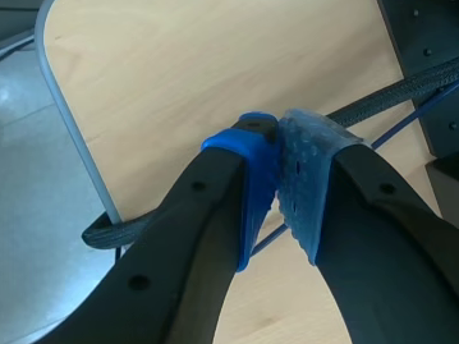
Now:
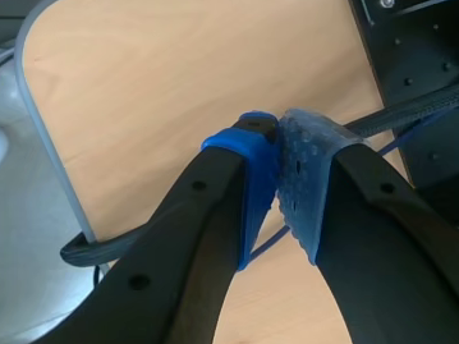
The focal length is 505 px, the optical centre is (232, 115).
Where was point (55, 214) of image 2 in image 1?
[48, 217]
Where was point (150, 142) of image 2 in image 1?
[174, 119]
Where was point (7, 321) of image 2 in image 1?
[2, 329]
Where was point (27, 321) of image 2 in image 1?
[23, 328]
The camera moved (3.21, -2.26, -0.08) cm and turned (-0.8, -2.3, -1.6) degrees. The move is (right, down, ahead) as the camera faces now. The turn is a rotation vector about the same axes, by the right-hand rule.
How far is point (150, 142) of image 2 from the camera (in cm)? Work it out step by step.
Match in image 1: (174, 119)
Lens distortion: small
Without the rotation = (174, 119) rotated by (0.8, 2.3, 1.6) degrees = (194, 111)
Disparity in x = 194 - 150 = 44 px
Pixels from centre = 194 - 232 = -38 px
Depth = (focal length × move right - pixels from centre × move ahead) / disparity = (505 × 3.21 - (-38) × (-0.08)) / 44 = (1621.05 - 3.04) / 44 = 1618.01 / 44 = 36.8 cm
